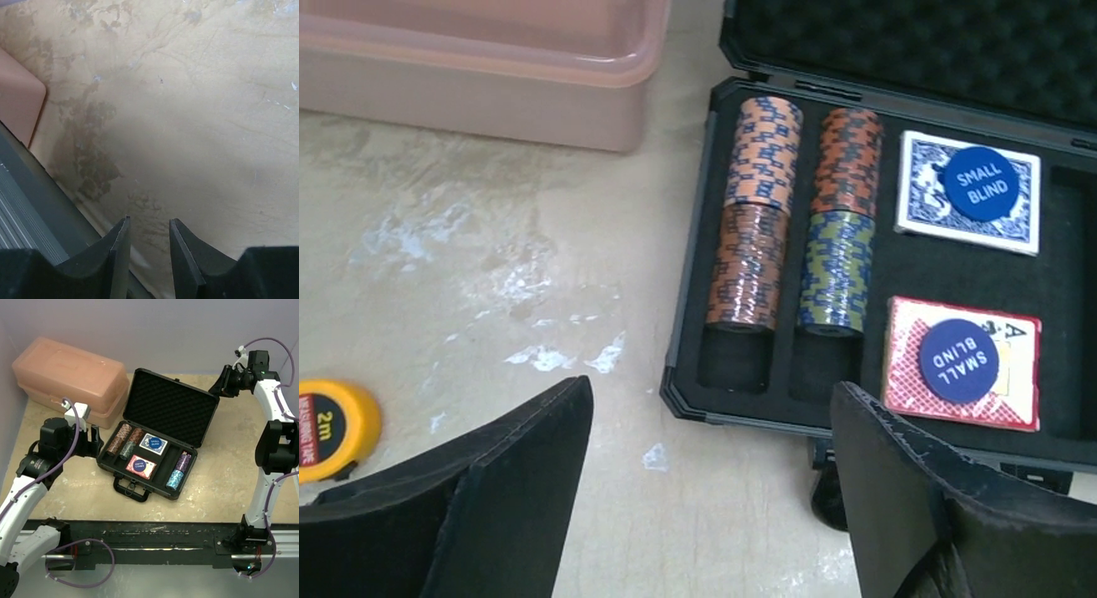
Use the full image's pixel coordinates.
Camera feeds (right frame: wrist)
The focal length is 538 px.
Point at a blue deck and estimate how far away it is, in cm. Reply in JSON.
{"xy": [923, 205], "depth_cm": 32.2}
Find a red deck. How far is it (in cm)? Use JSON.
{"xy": [1014, 386], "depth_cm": 30.4}
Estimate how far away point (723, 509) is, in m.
0.332
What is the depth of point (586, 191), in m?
0.360
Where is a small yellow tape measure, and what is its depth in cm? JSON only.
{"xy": [308, 430], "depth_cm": 29.3}
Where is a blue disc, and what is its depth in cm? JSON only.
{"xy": [981, 183], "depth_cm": 32.5}
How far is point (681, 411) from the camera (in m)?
0.289
